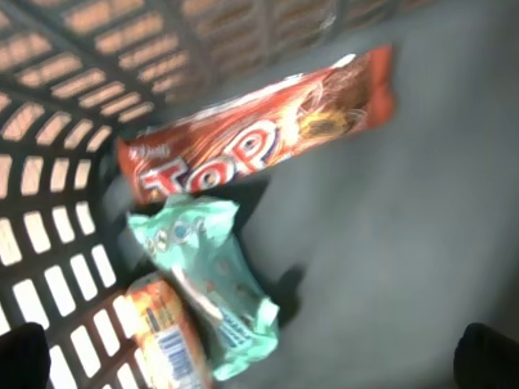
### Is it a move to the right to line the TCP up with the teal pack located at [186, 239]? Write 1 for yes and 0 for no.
0

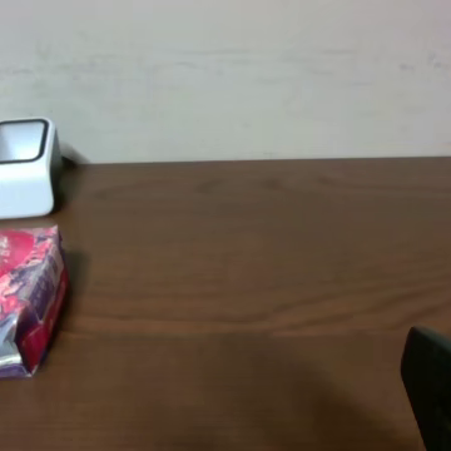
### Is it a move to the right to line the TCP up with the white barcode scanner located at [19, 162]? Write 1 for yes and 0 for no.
0

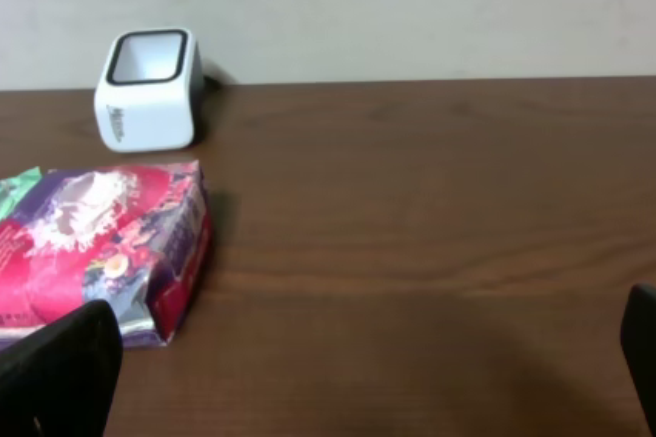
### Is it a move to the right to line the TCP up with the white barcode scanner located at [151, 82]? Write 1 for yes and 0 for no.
0

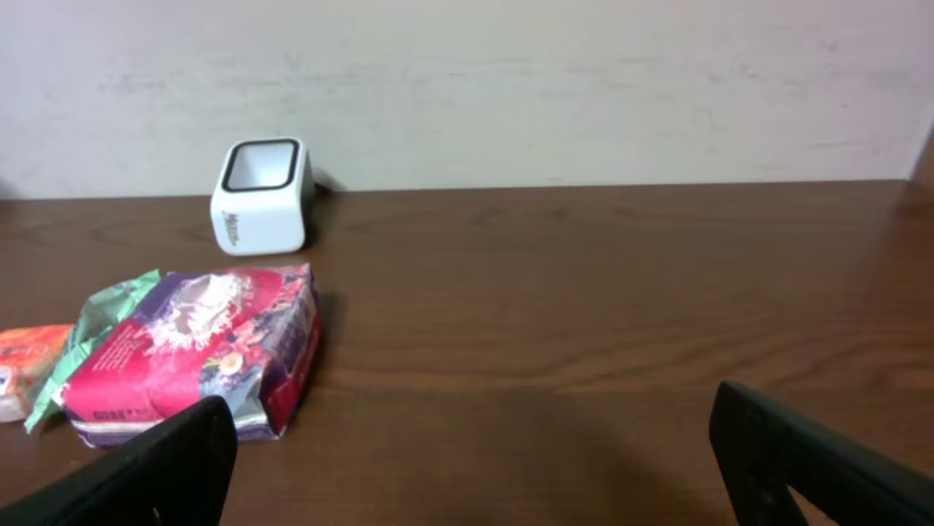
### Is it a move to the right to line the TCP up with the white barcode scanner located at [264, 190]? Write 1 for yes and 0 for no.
0

